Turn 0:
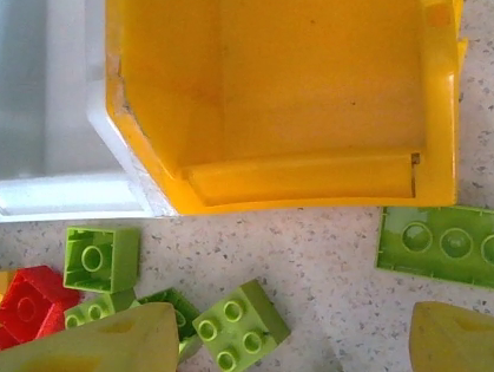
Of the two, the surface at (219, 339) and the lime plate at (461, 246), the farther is the surface at (219, 339).
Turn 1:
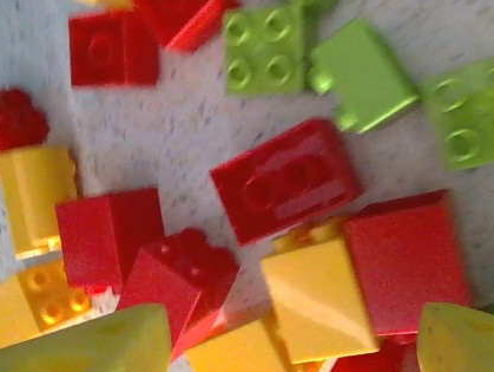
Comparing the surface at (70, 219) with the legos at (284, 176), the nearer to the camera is the legos at (284, 176).
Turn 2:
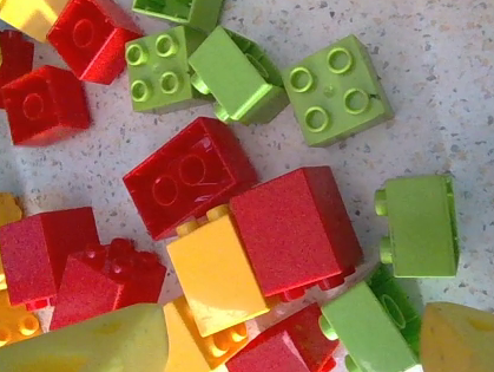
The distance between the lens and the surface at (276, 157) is 198 mm.
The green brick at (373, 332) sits 152 mm from the camera.
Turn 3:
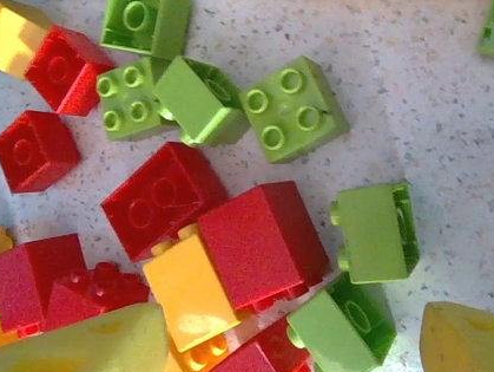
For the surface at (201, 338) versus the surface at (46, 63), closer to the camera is the surface at (201, 338).
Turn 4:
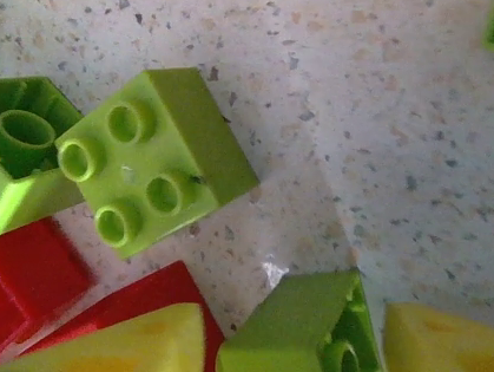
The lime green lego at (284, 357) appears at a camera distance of 80 mm.
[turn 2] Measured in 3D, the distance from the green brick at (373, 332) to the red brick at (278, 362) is 37 mm.
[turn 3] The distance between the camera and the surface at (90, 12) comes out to 247 mm.
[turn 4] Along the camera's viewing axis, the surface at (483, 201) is 88 mm out.
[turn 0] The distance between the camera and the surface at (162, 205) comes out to 210 mm.
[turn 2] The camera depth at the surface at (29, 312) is 261 mm.
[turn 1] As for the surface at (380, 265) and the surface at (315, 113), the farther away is the surface at (315, 113).
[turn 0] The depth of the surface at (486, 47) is 189 mm.
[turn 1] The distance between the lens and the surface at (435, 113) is 140 mm.
